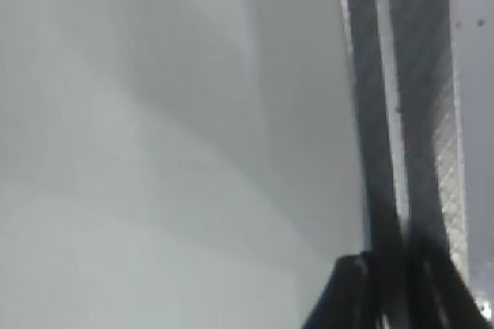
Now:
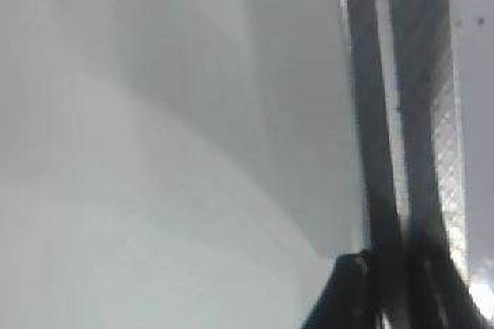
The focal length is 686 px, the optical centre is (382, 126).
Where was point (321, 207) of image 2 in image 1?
[322, 227]
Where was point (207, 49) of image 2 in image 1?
[212, 73]
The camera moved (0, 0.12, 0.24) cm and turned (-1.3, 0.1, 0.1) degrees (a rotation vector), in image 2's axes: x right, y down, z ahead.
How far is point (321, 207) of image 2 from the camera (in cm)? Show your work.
In image 1: (322, 227)
Lens distortion: small
Corrected for the turn = (322, 227) rotated by (1.3, -0.1, -0.1) degrees = (321, 211)
Disparity in y = 211 - 207 = 4 px, too small to triangulate
Depth by eye: about 13.4 cm
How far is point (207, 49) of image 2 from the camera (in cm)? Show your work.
In image 1: (212, 73)
Lens distortion: small
Corrected for the turn = (212, 73) rotated by (1.3, -0.1, -0.1) degrees = (210, 58)
Disparity in y = 58 - 49 = 9 px, too small to triangulate
Depth by eye: about 11.9 cm
